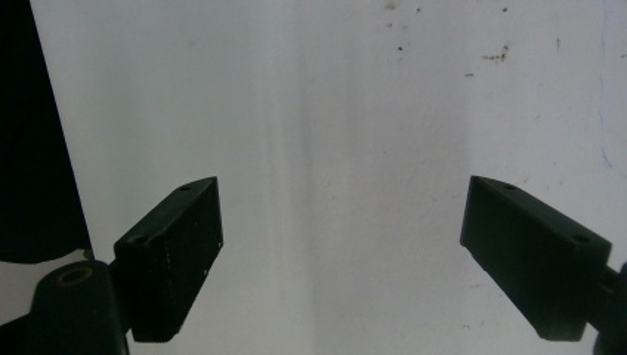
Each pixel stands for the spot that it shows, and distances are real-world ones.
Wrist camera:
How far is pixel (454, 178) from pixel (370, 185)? 1.9 inches
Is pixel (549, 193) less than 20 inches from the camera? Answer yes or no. yes
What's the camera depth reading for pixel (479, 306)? 7.7 inches
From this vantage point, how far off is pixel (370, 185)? 7.1 inches
